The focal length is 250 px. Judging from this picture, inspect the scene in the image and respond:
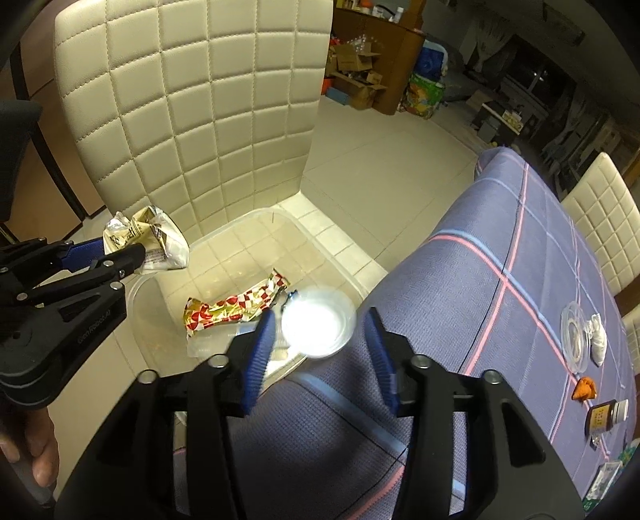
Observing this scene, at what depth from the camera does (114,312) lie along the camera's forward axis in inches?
3.10

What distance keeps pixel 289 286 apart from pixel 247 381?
369 mm

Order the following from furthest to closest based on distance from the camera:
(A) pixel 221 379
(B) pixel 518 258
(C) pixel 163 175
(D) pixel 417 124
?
(D) pixel 417 124 → (C) pixel 163 175 → (B) pixel 518 258 → (A) pixel 221 379

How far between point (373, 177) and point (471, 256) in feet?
4.33

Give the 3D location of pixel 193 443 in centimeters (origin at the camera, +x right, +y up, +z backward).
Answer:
(-3.0, -4.4, -4.0)

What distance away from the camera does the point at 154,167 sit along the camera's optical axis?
26.8 centimetres

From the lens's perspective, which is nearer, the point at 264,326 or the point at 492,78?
the point at 264,326

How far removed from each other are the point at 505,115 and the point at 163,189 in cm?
341.6

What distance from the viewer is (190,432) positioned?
0.04 metres

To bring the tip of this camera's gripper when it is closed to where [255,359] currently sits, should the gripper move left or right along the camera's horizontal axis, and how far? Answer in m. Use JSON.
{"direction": "left", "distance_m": 0.023}

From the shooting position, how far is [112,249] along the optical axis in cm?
12.8

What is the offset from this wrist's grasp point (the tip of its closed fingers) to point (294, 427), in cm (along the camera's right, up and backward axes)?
(-1.4, -5.2, 2.4)

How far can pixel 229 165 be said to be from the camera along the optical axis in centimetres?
37.6

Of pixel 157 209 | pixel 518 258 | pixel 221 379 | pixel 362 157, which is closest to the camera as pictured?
pixel 221 379

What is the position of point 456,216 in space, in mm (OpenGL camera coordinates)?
(142, 42, -226)

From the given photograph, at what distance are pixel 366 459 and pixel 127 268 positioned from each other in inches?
6.91

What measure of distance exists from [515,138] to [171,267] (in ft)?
11.49

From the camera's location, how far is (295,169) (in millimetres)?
496

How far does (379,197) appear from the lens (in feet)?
4.31

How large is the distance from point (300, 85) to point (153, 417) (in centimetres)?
42.3

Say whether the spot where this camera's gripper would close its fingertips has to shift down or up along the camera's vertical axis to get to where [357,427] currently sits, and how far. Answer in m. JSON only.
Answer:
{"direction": "down", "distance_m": 0.051}

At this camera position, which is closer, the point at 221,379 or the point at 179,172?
the point at 221,379

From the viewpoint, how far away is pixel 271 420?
11.3 cm

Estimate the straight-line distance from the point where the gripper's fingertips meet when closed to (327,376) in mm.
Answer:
32

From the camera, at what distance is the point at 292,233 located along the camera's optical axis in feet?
1.16

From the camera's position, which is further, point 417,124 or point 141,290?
point 417,124

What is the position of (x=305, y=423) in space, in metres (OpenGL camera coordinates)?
(-0.007, -0.086, -0.106)
